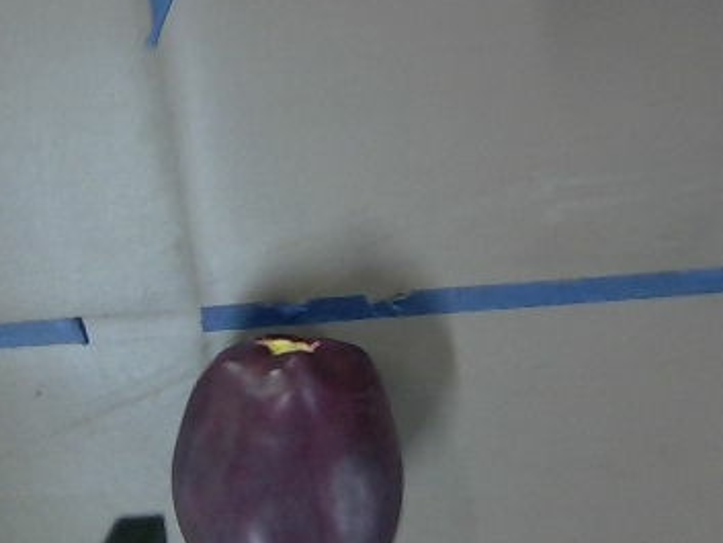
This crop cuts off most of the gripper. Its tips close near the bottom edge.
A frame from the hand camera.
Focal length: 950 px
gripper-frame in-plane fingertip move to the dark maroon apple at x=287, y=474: 40 mm to the left; 42 mm down
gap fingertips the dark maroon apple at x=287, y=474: 136 mm
